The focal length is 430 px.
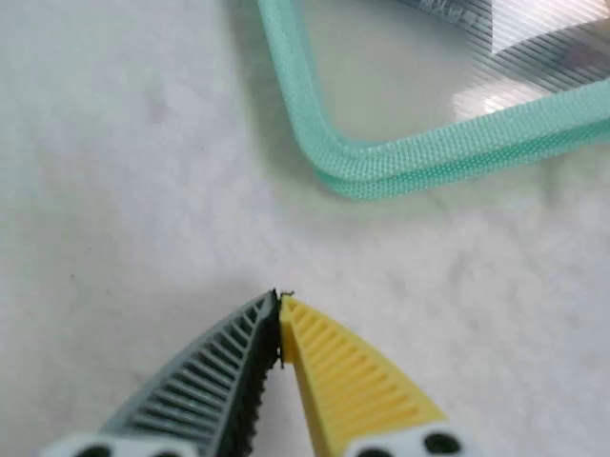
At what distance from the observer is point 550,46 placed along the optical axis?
150mm

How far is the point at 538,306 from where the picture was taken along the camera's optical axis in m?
0.136

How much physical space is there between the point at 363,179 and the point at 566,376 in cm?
8.7

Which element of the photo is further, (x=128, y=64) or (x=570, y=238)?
(x=128, y=64)

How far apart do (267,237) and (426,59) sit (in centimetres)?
8.3

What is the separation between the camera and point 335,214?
0.481 feet

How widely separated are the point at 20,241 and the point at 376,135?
13.6 centimetres

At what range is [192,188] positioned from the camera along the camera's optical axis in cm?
15.6

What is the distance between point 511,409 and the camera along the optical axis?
0.129m

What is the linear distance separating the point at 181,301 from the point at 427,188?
9.2 centimetres

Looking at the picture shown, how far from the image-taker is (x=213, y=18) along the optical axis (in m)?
0.166

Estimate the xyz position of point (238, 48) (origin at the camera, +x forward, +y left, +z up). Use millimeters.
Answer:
(167, 25, 70)

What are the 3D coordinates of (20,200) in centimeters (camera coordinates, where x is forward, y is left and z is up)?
(16.3, 10.7, 1.1)

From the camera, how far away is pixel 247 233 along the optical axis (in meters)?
0.149

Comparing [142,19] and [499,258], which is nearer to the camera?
[499,258]

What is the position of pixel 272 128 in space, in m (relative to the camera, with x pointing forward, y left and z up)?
(0.159, 0.012, 0.038)

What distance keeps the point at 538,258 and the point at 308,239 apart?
74 mm

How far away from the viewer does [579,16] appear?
0.150 meters

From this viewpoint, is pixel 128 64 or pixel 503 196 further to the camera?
pixel 128 64

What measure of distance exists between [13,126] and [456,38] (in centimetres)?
17.0

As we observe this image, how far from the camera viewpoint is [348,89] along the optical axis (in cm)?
15.2
